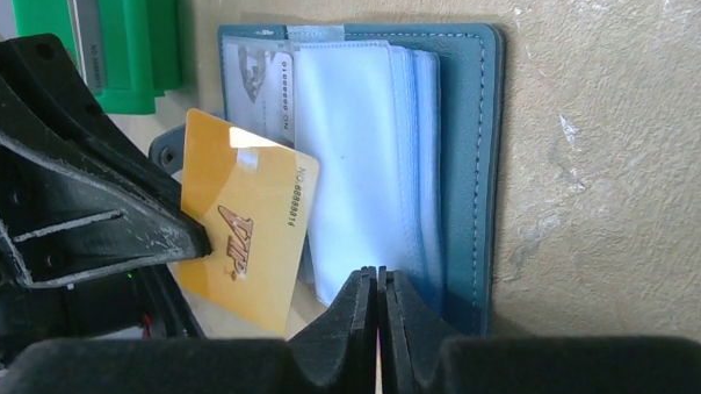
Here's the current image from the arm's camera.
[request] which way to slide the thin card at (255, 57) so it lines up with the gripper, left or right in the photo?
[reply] Right
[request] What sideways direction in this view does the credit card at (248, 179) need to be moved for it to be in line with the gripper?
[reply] Right
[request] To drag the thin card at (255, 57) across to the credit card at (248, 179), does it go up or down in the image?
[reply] Down
